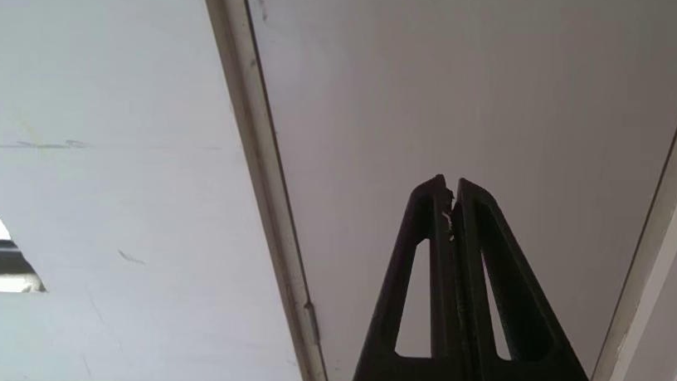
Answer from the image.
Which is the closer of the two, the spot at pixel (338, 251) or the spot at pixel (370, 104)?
The spot at pixel (370, 104), I think.

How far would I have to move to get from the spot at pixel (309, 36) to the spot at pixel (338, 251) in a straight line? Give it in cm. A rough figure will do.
I get 34 centimetres.

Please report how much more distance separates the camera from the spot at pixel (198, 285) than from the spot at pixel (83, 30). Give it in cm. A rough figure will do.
by 24 centimetres

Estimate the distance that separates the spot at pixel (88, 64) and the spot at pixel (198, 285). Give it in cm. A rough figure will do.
37 centimetres

